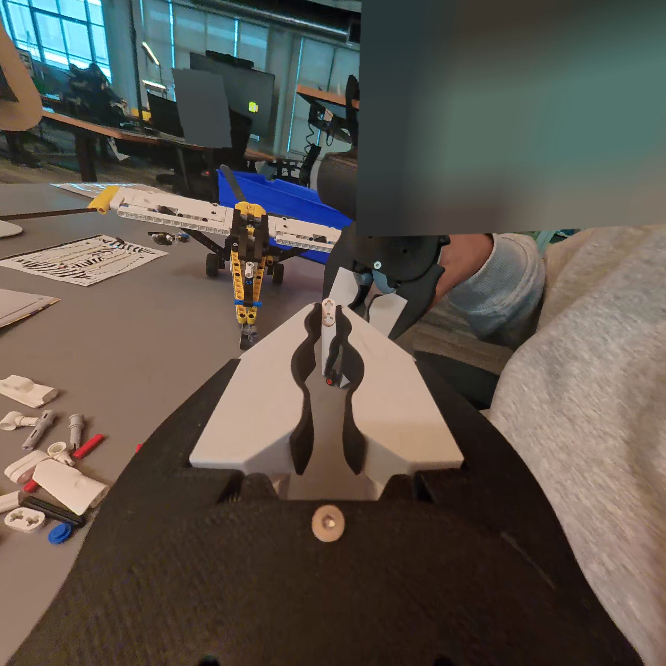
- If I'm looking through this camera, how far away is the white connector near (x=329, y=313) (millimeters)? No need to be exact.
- 145 mm
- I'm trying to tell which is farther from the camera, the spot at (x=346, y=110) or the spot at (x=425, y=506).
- the spot at (x=346, y=110)
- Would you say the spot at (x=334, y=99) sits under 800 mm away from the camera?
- nope
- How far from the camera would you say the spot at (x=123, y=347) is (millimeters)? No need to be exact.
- 239 mm
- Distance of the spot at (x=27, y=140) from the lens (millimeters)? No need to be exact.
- 3630 mm
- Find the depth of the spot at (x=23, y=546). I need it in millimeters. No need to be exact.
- 125 mm
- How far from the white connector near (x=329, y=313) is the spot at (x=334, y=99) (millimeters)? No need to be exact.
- 1748 mm
